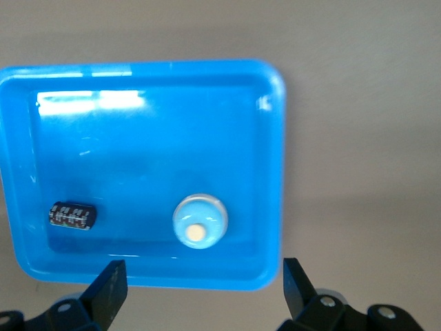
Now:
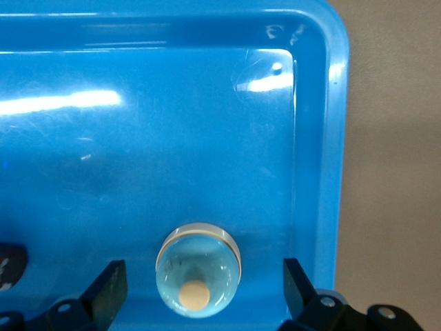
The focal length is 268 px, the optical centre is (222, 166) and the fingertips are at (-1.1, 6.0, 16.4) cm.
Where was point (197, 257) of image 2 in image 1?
[199, 212]
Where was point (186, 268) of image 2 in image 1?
[192, 218]
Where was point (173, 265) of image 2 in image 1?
[184, 216]
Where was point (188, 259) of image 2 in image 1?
[193, 213]
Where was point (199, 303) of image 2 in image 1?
[199, 237]
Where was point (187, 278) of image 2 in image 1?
[192, 223]
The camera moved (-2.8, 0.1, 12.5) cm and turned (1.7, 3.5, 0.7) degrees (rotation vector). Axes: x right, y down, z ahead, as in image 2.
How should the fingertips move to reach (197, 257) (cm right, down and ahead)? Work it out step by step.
Match in image 1: (199, 212)
Lens distortion: small
With the camera's turn undone = (199, 212) rotated by (-1.7, -3.5, -0.7) degrees = (183, 221)
Disparity in y = 221 - 257 = -36 px
Pixels from centre = 221 - 166 = 55 px
Depth = (focal length * move down - pixels from centre * move ahead) / disparity = (268 * 0.1 - 55 * 12.5) / (-36) = (26.8 - 687.5) / (-36) = -660.7 / (-36) = 18.4 cm
Right of the camera = (x - centre x) * depth / focal length = (197 - 222) * 18.4 / 268 = -1.7 cm
Down from the camera = (y - centre y) * depth / focal length = (257 - 166) * 18.4 / 268 = 6.2 cm
Offset = (right, down, depth) - fingertips = (-1.7, 6.2, 18.4) - (-1.1, 6.0, 16.4) = (-0.6, 0.2, 2.0) cm
Between the fingers? no
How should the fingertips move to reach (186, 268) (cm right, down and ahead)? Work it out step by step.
Match in image 1: (192, 218)
Lens distortion: small
With the camera's turn undone = (192, 218) rotated by (-1.7, -3.5, -0.7) degrees = (176, 227)
Disparity in y = 227 - 268 = -41 px
Pixels from centre = 227 - 166 = 61 px
Depth = (focal length * move down - pixels from centre * move ahead) / disparity = (268 * 0.1 - 61 * 12.5) / (-41) = (26.8 - 762.5) / (-41) = -735.7 / (-41) = 17.9 cm
Right of the camera = (x - centre x) * depth / focal length = (186 - 222) * 17.9 / 268 = -2.4 cm
Down from the camera = (y - centre y) * depth / focal length = (268 - 166) * 17.9 / 268 = 6.8 cm
Offset = (right, down, depth) - fingertips = (-2.4, 6.8, 17.9) - (-1.1, 6.0, 16.4) = (-1.3, 0.8, 1.5) cm
Between the fingers? maybe
